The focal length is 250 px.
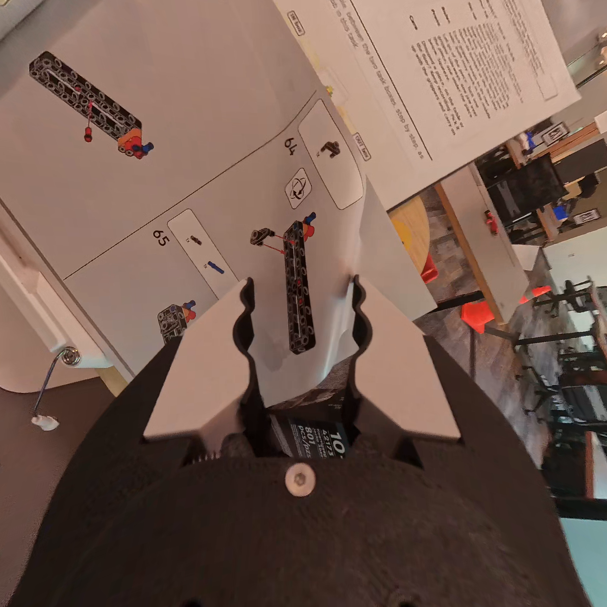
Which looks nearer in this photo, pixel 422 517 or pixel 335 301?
pixel 422 517

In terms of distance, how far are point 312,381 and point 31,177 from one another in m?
0.20

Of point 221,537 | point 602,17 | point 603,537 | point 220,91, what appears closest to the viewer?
point 221,537

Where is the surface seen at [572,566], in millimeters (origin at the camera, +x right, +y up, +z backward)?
(45, -44, -43)

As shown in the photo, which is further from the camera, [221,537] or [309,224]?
[309,224]

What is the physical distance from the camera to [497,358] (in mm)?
2924

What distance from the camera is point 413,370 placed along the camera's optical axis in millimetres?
78

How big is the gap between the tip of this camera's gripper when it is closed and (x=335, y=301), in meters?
0.02

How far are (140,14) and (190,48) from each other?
2.9cm

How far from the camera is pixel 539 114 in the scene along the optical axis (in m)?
0.18

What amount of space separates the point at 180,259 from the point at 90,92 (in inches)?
3.86

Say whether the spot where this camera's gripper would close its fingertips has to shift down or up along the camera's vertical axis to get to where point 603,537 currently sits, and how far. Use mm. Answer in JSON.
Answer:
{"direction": "down", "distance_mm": 263}

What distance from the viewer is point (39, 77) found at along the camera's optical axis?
0.14m

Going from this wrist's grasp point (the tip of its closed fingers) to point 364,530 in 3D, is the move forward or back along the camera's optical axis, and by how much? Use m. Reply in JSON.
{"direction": "back", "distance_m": 0.109}

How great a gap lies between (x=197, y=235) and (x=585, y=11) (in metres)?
8.64

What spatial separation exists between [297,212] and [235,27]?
0.320ft

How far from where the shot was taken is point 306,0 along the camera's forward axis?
0.14m

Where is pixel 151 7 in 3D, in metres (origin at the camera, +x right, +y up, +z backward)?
(-0.078, 0.152, -0.131)

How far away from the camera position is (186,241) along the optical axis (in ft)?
0.49

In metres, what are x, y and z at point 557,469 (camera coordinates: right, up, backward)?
(2.109, -1.377, -2.114)

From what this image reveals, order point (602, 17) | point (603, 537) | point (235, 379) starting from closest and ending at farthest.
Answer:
point (235, 379) → point (603, 537) → point (602, 17)

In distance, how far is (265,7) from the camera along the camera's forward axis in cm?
13.1

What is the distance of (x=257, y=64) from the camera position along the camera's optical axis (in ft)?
0.44

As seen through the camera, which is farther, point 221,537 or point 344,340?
point 344,340

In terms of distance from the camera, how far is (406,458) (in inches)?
2.52

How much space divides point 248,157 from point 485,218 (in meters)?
1.72

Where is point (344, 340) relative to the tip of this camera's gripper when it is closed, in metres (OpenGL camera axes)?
(0.025, -0.038, -0.006)
